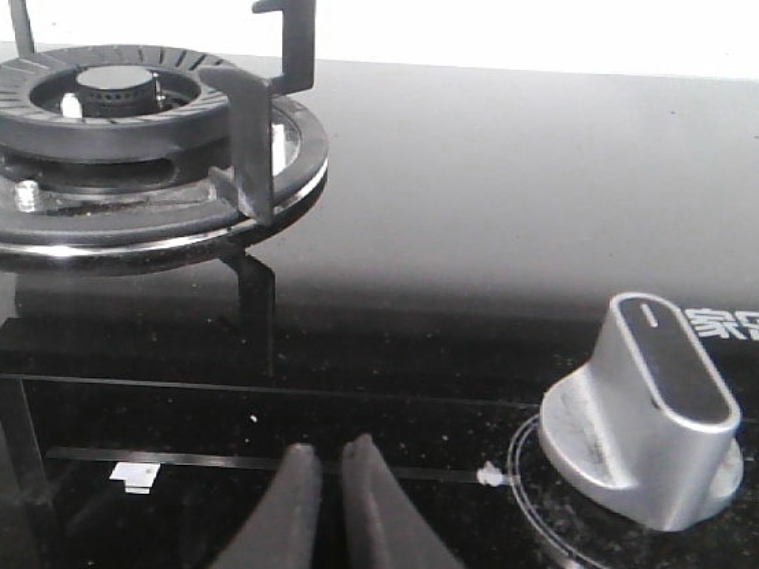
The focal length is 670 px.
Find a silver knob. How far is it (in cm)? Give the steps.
Pixel: (644, 412)
Opposite edges: (599, 503), (705, 350)
Span in the image = sqrt((705 - 599)**2 + (503 - 350)**2) = 186 px
True span ~ 4.0 cm
Distance = focal length * true span / span in the image = 670 * 4.0 / 186 = 14.4 cm
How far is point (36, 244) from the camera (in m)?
0.246
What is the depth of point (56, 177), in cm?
28.1
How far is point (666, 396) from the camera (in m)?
0.135
